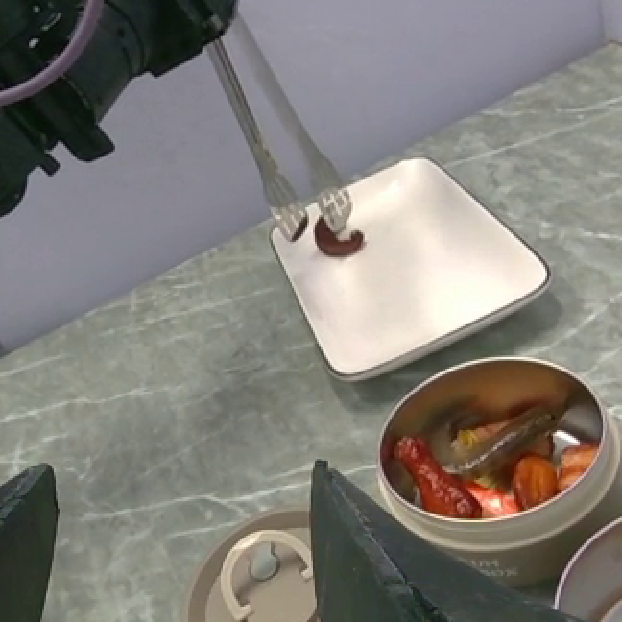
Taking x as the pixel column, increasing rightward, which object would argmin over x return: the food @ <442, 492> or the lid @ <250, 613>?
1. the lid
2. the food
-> 1. the lid
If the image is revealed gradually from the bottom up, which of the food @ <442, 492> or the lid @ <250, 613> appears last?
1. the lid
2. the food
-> 2. the food
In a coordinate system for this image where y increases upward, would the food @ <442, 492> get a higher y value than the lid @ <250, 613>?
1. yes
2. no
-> 1. yes
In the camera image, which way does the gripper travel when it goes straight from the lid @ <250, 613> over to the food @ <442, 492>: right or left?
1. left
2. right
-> 2. right
